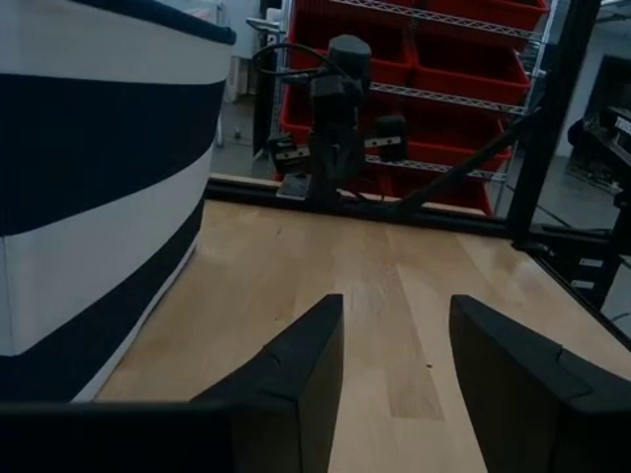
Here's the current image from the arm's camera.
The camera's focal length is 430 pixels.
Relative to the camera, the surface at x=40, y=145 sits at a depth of 0.185 m.
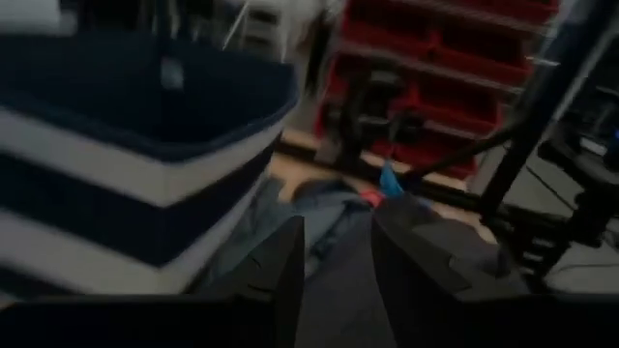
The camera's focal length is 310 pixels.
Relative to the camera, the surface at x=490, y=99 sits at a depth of 2.017 m.
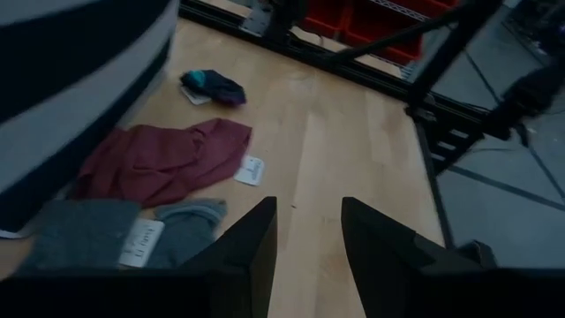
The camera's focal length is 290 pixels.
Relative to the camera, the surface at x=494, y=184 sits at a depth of 2.007 m.
